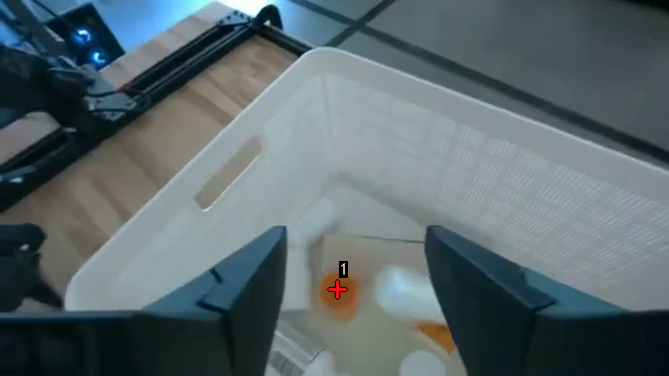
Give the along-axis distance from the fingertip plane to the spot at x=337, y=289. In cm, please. 21.7 cm.
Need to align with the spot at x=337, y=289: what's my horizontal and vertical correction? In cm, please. Left by 0.7 cm, then down by 18.2 cm.
